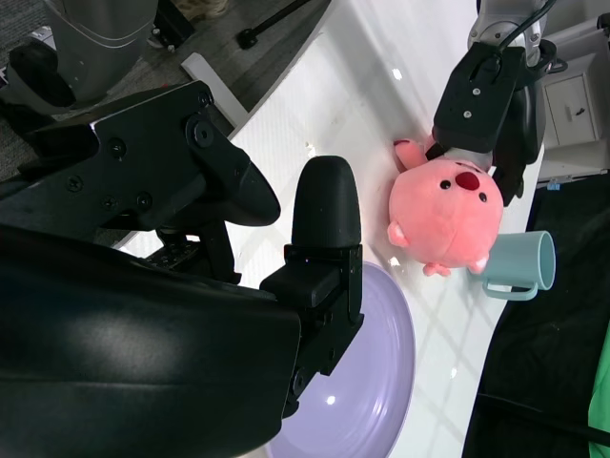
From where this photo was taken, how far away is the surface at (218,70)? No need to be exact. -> 41 inches
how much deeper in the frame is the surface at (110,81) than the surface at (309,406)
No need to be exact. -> 4 inches
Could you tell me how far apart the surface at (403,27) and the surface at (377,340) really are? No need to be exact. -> 16 inches
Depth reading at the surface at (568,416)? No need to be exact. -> 35 inches
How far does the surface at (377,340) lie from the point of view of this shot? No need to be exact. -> 16 inches
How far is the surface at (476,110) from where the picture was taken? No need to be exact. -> 12 inches
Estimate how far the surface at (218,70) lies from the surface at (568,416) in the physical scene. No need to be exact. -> 49 inches
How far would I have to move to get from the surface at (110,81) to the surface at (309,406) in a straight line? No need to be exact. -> 16 inches
